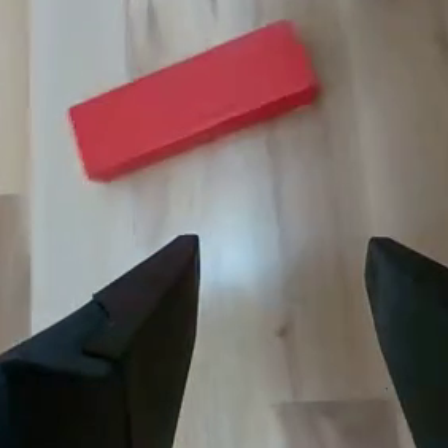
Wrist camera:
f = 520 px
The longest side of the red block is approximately 9.1 cm.
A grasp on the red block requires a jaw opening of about 3.0 cm.
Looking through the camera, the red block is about 18.5 cm away.
